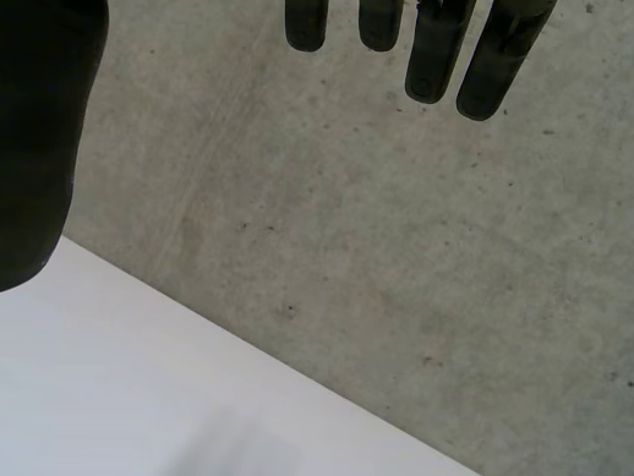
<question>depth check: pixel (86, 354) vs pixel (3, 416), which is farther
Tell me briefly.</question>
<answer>Looks like pixel (86, 354).</answer>
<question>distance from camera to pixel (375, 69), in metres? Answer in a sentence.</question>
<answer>It's about 0.64 meters away.</answer>
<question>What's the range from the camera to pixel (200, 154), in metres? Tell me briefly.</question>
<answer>Estimated at 0.69 meters.</answer>
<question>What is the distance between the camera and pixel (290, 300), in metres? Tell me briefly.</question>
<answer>Roughly 0.70 meters from the viewpoint.</answer>
